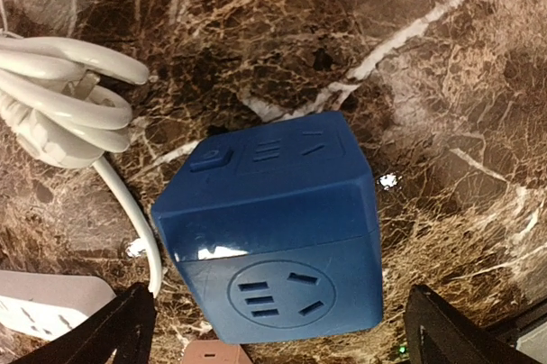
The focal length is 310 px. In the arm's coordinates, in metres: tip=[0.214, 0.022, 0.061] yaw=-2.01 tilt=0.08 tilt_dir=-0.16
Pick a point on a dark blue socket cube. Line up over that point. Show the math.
Dark blue socket cube: at (267, 220)
Where the gripper would land: (280, 305)
Error right in the picture ≈ -0.003 m
Error up in the picture ≈ 0.040 m
Picture right, in the arm's axes = (cos(yaw), sin(yaw)) = (cos(-2.01), sin(-2.01)) = (-0.425, -0.905)
Picture up, in the arm's axes = (-sin(yaw), cos(yaw)) = (0.905, -0.425)
Move = error right × picture right + error up × picture up = -0.003 × (-0.425, -0.905) + 0.040 × (0.905, -0.425) = (0.037, -0.014) m
Goal = tip + move = (0.214, 0.022) + (0.037, -0.014) = (0.251, 0.008) m
Length of the move = √(0.037² + (-0.014)²) = 0.040 m
Lined up before moving (within 0.02 m)? 0.040 ≥ 0.02, so no
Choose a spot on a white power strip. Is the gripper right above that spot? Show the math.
White power strip: at (42, 305)
Where the gripper would land: (280, 305)
Error right in the picture ≈ -0.161 m
Error up in the picture ≈ -0.067 m
Picture right, in the arm's axes = (cos(yaw), sin(yaw)) = (cos(-2.01), sin(-2.01)) = (-0.425, -0.905)
Picture up, in the arm's axes = (-sin(yaw), cos(yaw)) = (0.905, -0.425)
Move = error right × picture right + error up × picture up = -0.161 × (-0.425, -0.905) + (-0.067) × (0.905, -0.425) = (0.008, 0.174) m
Goal = tip + move = (0.214, 0.022) + (0.008, 0.174) = (0.222, 0.196) m
Length of the move = √(0.008² + 0.174²) = 0.174 m
Lined up (within 0.02 m)? 0.174 ≥ 0.02, so no
